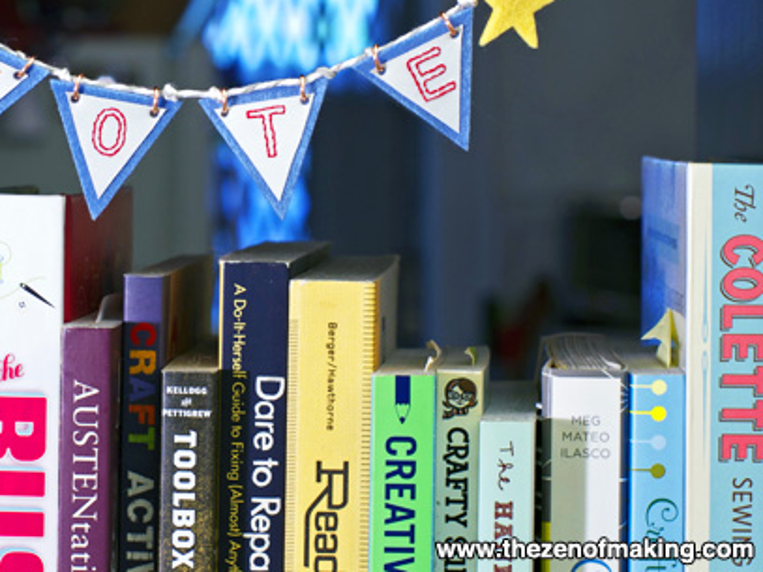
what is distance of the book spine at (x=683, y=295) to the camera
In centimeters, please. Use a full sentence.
Measured from the camera, the book spine at (x=683, y=295) is 57.6 cm away.
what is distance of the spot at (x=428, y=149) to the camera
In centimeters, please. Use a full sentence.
Measured from the camera, the spot at (x=428, y=149) is 73.4 cm away.
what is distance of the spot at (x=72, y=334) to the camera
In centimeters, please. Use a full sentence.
Measured from the camera, the spot at (x=72, y=334) is 58.0 cm away.
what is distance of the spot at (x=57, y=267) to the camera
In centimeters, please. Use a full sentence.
Measured from the camera, the spot at (x=57, y=267) is 58.5 cm away.
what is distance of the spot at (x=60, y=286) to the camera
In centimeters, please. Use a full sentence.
Measured from the camera, the spot at (x=60, y=286) is 58.5 cm away.
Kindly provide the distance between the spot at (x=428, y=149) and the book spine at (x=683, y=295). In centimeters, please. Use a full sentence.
The direct distance between the spot at (x=428, y=149) and the book spine at (x=683, y=295) works out to 17.5 cm.
